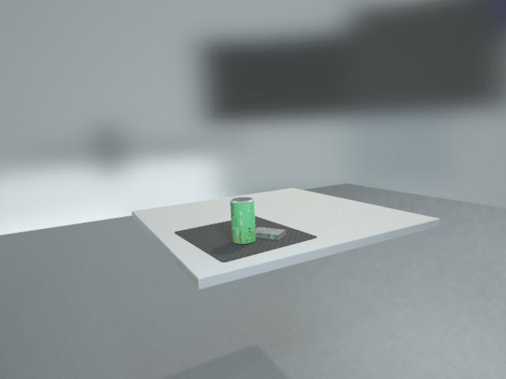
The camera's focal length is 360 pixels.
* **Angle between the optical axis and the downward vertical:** 80 degrees
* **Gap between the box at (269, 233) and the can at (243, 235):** 0.8 centimetres
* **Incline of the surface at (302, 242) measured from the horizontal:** 3 degrees
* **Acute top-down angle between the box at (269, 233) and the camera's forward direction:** 62 degrees
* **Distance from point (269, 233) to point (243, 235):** 8.5 centimetres
